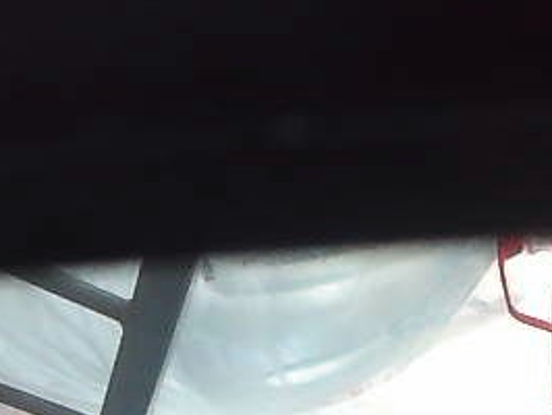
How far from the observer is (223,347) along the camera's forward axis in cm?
42.4

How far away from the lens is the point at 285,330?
1.385 ft

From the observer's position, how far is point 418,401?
3.718ft

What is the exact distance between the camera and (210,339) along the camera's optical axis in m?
0.421

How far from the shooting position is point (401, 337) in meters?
0.450

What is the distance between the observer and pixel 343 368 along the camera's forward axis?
44.4cm

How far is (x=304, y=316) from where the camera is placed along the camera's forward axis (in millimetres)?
420

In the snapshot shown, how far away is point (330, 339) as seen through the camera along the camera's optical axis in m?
0.430

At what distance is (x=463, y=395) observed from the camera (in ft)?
3.814

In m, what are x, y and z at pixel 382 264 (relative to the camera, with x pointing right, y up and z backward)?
(0.048, -0.026, -0.423)

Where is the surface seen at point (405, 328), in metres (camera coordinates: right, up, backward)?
(0.063, -0.058, -0.449)
